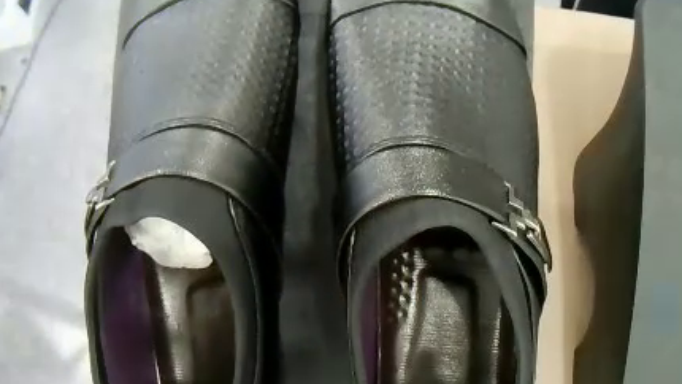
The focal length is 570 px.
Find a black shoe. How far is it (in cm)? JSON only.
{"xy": [181, 319], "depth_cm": 25.6}
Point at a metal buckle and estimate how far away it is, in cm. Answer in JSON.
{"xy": [524, 226], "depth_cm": 19.4}
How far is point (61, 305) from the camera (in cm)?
128.7
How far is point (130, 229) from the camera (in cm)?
23.8
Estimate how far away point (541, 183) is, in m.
0.361
